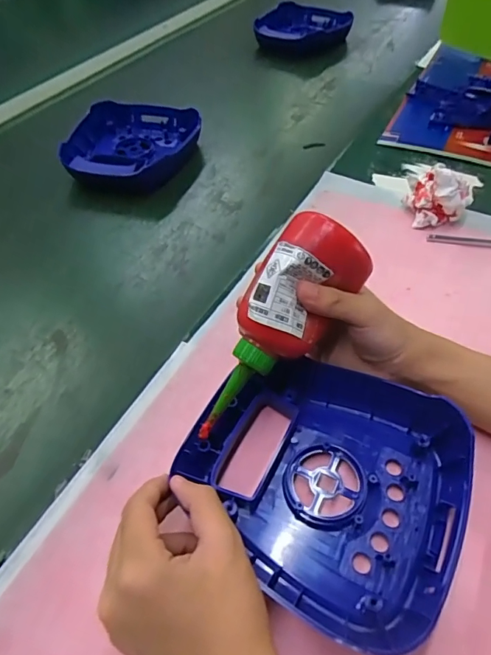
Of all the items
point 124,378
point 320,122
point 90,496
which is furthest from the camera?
point 320,122

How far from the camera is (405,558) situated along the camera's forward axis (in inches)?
11.32

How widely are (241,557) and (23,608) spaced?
0.145 meters

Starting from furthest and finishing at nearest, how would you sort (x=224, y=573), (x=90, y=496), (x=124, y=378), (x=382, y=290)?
1. (x=382, y=290)
2. (x=124, y=378)
3. (x=90, y=496)
4. (x=224, y=573)

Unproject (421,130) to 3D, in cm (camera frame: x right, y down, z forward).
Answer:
(25.8, -28.8, 66.6)

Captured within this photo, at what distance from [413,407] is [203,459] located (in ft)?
0.530

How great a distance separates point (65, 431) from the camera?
370 millimetres

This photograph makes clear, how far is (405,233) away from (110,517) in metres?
0.415

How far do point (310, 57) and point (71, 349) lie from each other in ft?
2.426

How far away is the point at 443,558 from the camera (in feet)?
0.910

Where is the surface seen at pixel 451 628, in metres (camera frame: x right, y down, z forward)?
(0.123, 0.179, 0.271)

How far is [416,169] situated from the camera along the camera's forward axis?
599 mm

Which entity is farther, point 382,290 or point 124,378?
point 382,290

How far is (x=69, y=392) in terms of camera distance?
0.396 metres

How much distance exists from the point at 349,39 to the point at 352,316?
0.837 m

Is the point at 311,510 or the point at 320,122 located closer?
the point at 311,510

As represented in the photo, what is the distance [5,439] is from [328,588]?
0.886ft

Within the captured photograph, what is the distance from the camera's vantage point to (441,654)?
0.264m

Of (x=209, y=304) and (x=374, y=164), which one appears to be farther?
(x=374, y=164)

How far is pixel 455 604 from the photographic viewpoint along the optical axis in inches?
10.88

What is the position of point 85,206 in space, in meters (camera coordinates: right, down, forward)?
(-0.209, -0.158, 0.594)

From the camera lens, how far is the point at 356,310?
12.27 inches

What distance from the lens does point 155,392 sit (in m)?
0.382
